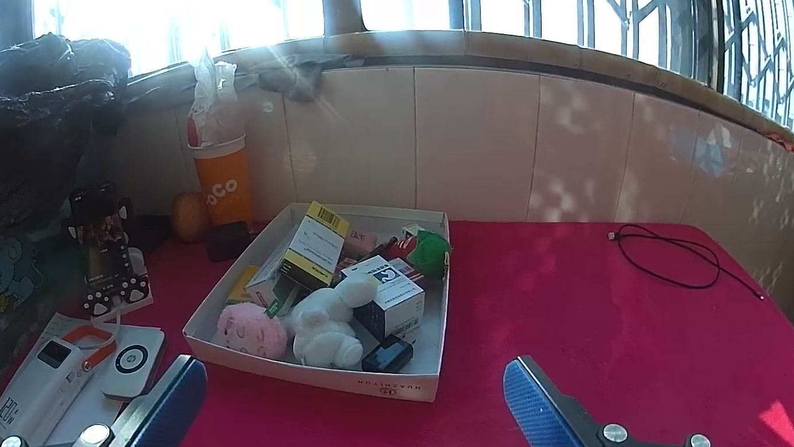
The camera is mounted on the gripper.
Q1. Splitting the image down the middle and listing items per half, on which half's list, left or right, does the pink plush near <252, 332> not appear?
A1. right

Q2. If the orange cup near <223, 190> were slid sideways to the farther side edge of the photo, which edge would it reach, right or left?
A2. right

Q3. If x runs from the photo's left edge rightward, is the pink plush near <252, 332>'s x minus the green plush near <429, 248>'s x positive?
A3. no

